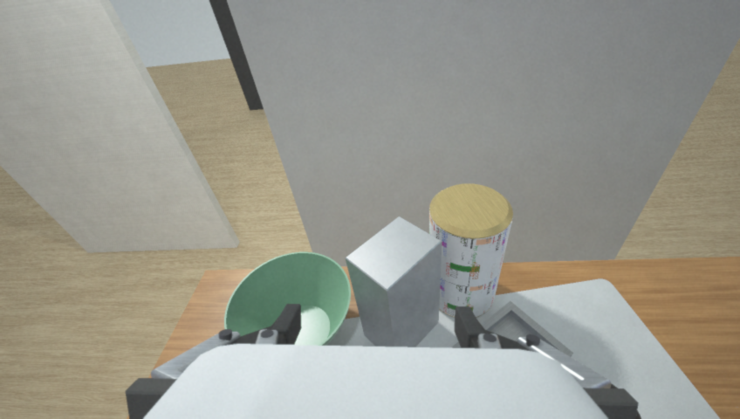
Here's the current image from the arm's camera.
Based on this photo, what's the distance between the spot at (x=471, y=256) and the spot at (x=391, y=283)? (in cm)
8

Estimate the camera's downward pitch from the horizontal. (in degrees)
41

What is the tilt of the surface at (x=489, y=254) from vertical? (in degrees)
0

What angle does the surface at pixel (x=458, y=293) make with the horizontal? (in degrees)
90

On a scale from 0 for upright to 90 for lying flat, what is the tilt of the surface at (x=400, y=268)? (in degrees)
90

